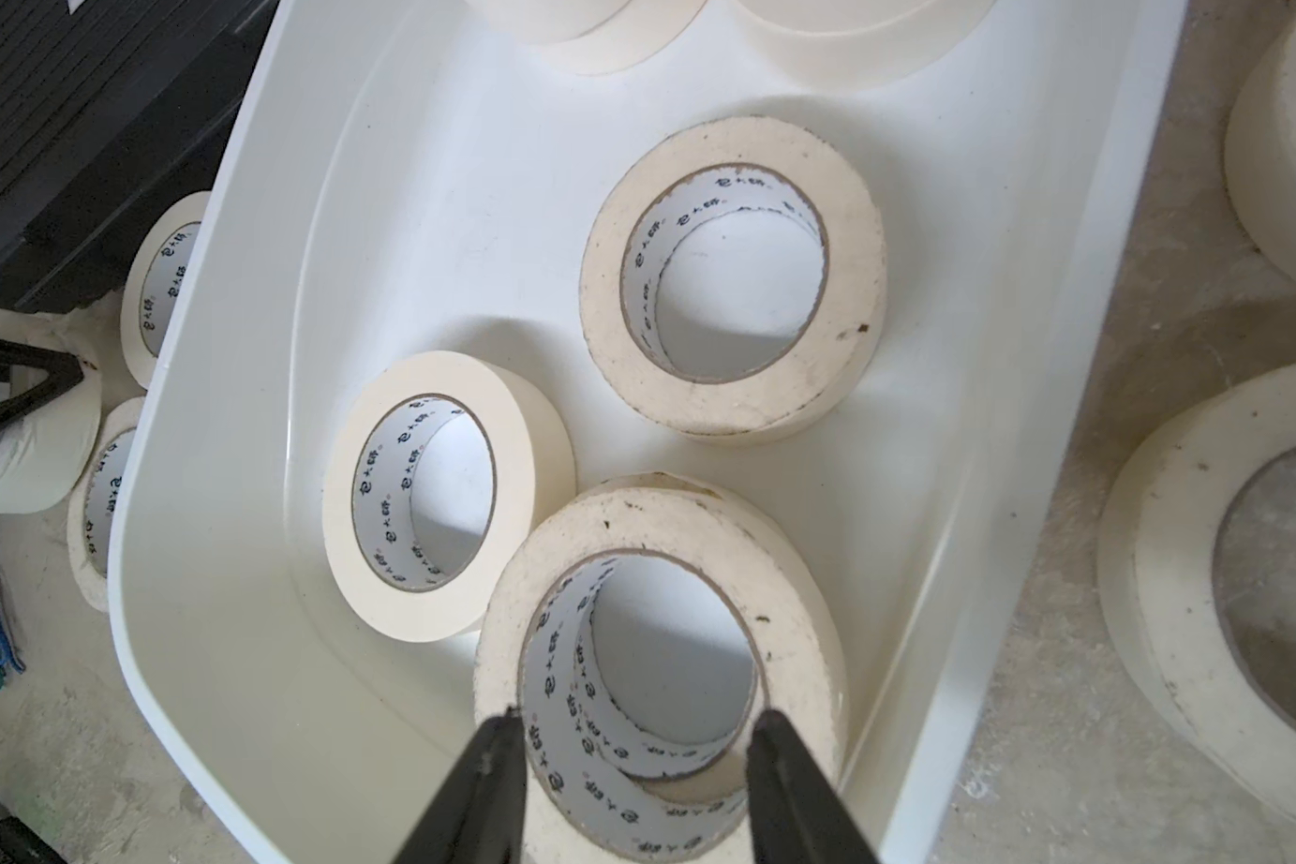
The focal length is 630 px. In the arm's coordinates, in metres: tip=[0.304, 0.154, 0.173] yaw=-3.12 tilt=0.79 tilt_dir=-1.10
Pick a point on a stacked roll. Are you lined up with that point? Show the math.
Stacked roll: at (798, 608)
Going straight down, the gripper lands at: (758, 659)
Gap right in the picture ≈ 0.011 m
Gap up in the picture ≈ 0.013 m
Picture right, in the arm's axes = (cos(yaw), sin(yaw)) = (cos(-3.12), sin(-3.12)) = (-1.000, -0.022)
Picture up, in the arm's axes = (-sin(yaw), cos(yaw)) = (0.022, -1.000)
Move = gap right · picture right + gap up · picture up = 0.011 · (-1.000, -0.022) + 0.013 · (0.022, -1.000) = (-0.011, -0.013) m
Goal = tip + move = (0.304, 0.154) + (-0.011, -0.013) = (0.293, 0.141) m
Length of the move = √((-0.011)² + (-0.013)²) = 0.017 m
Lined up (within 0.02 m)? 0.017 < 0.02, so yes
